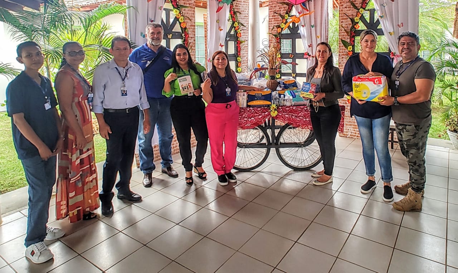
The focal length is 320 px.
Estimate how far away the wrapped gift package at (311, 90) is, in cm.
343.6
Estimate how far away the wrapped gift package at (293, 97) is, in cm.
389.6
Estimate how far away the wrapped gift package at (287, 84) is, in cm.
409.4
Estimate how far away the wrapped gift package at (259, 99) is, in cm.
386.5
